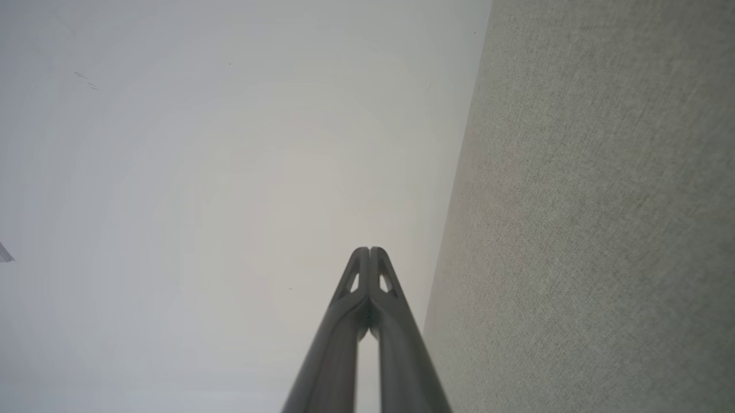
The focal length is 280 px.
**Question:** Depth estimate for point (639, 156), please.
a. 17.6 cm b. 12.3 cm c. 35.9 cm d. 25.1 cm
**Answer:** b

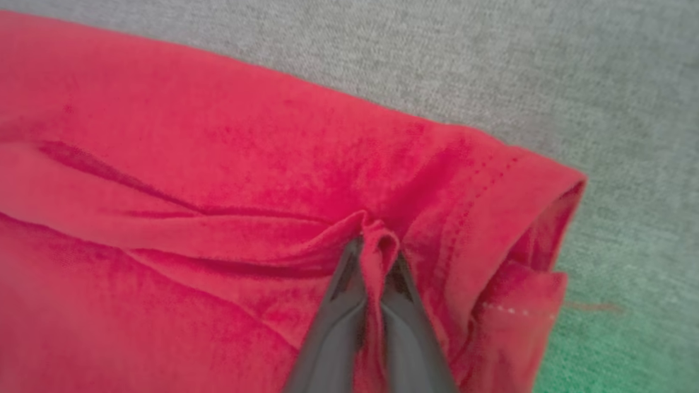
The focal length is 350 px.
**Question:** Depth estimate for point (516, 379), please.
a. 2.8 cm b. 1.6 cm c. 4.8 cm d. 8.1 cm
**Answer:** d

